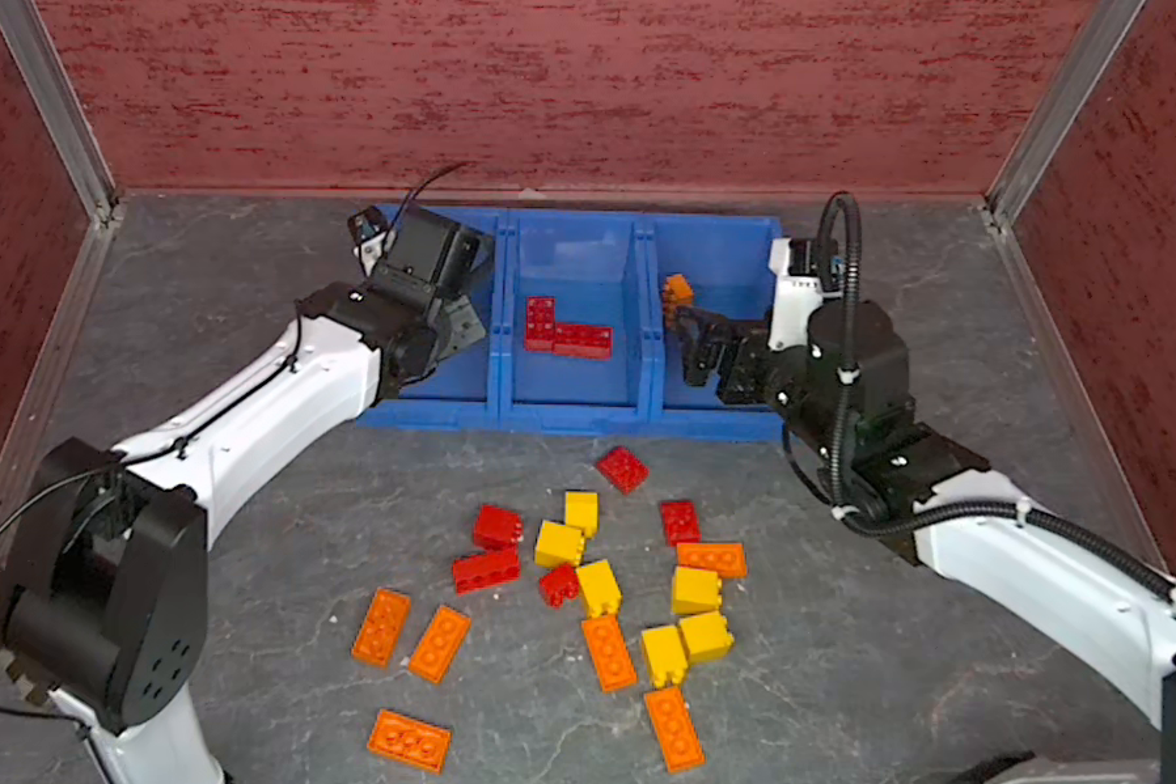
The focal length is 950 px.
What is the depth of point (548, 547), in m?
0.912
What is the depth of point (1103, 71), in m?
1.078
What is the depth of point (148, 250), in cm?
119.1
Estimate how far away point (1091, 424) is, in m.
1.088
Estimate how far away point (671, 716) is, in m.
0.831
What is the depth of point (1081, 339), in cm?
112.6
